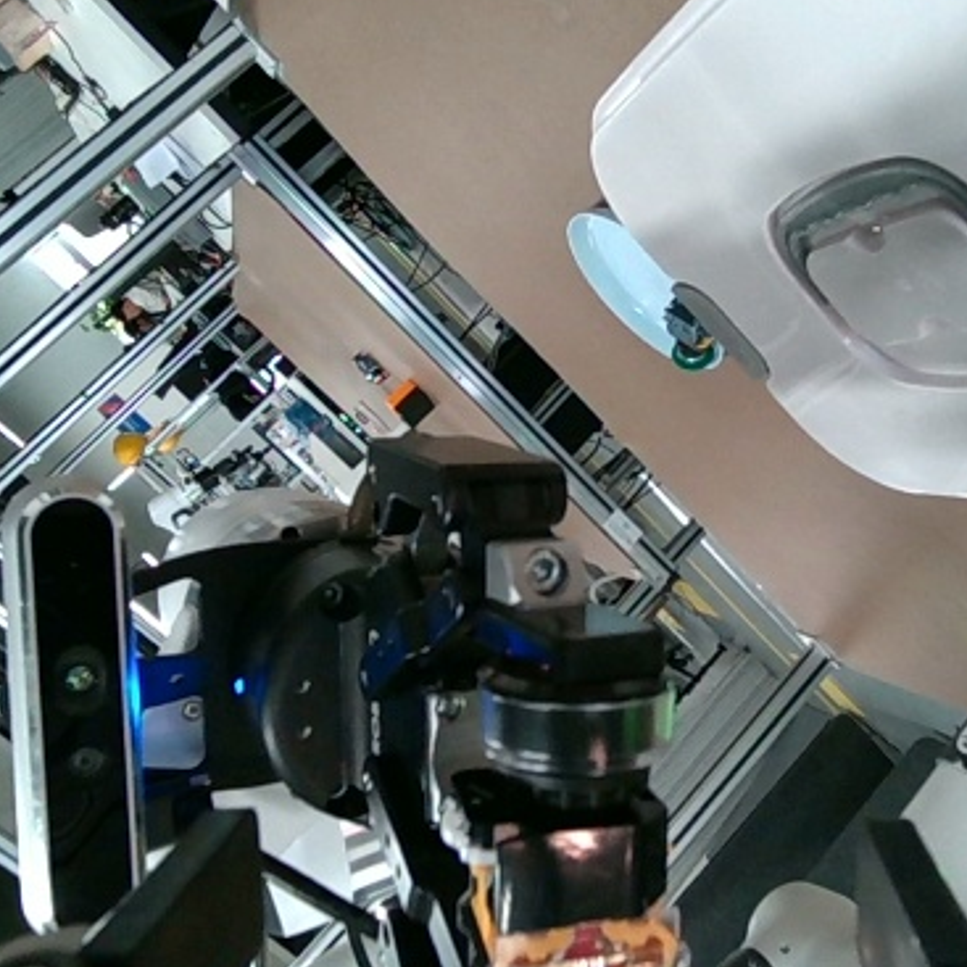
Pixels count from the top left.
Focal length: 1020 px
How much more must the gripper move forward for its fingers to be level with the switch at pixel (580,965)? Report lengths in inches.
0.8 in.
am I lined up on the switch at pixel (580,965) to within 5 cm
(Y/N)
Y.
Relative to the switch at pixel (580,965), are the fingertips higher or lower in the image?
Higher.
